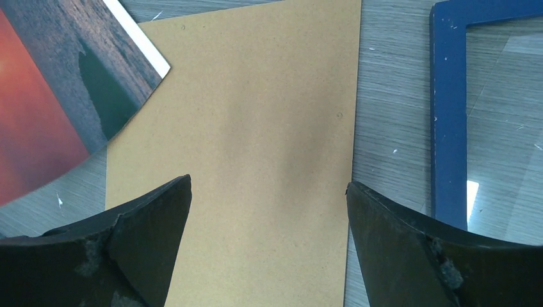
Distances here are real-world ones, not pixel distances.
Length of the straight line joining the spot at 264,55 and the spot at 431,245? 24.3 centimetres
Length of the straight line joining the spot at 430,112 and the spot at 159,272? 21.8 centimetres
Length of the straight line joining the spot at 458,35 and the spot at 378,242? 18.4 centimetres
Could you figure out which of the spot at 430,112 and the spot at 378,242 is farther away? The spot at 430,112
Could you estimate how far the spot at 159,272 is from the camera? 11.0 centimetres
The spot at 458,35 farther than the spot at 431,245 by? 13.2 centimetres
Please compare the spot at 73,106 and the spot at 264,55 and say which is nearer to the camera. The spot at 264,55
